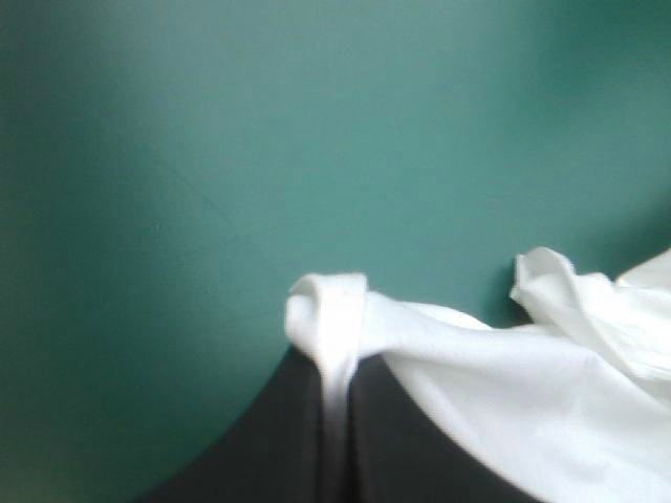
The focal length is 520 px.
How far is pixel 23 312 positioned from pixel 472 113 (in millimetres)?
343

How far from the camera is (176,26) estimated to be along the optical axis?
403 millimetres

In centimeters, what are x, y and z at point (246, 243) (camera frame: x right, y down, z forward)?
(-5.7, 1.2, 34.8)

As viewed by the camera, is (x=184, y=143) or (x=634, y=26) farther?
(x=634, y=26)

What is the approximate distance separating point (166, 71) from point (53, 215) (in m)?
0.13

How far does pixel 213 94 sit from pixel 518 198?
0.792ft

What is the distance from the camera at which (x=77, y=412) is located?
11.66 inches

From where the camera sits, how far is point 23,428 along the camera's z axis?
28.9 cm

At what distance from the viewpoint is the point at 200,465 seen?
2.60 inches

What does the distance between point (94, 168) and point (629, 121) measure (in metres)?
0.42

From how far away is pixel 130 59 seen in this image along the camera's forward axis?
15.21 inches

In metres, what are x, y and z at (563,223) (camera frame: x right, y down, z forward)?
(0.174, -0.002, 0.390)

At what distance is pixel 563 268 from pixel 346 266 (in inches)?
5.71

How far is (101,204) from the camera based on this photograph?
0.34 metres

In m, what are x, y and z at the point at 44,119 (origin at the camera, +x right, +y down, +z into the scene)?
(-0.196, -0.073, 0.359)

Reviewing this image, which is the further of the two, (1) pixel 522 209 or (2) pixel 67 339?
(1) pixel 522 209

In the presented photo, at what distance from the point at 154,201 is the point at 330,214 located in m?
0.12

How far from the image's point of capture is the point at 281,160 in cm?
37.5

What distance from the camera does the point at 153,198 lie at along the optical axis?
350 millimetres

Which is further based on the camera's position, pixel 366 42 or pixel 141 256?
pixel 366 42

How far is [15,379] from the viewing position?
0.976 ft
